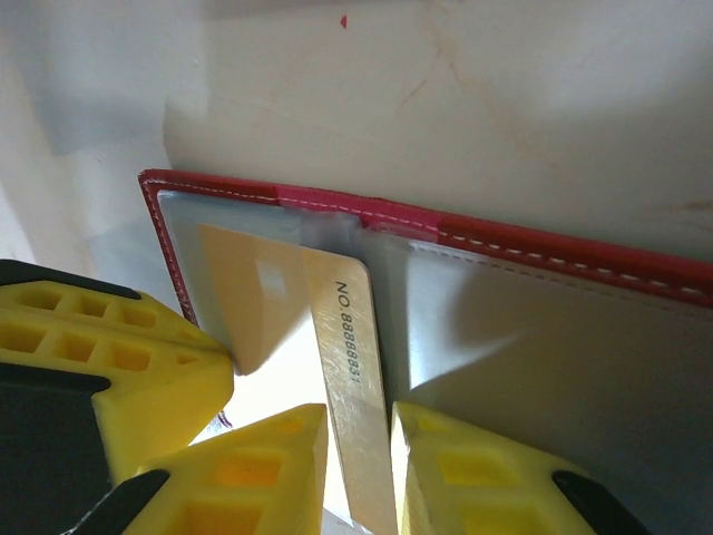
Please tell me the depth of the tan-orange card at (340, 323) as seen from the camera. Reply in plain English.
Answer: From where the picture was taken, the tan-orange card at (340, 323) is about 88 mm away.
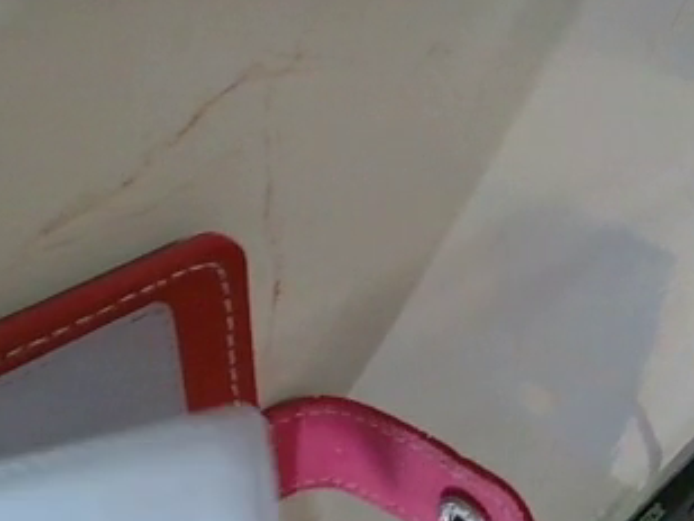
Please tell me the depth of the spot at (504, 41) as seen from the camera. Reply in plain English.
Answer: From where the picture was taken, the spot at (504, 41) is about 155 mm away.
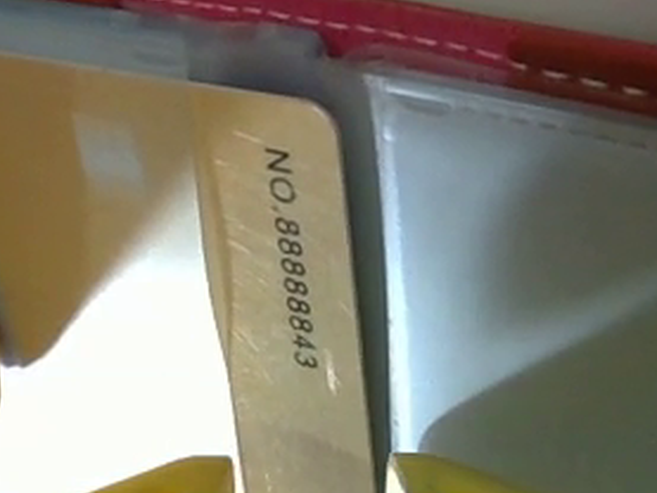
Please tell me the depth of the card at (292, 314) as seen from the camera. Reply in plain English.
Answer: From where the picture was taken, the card at (292, 314) is about 95 mm away.
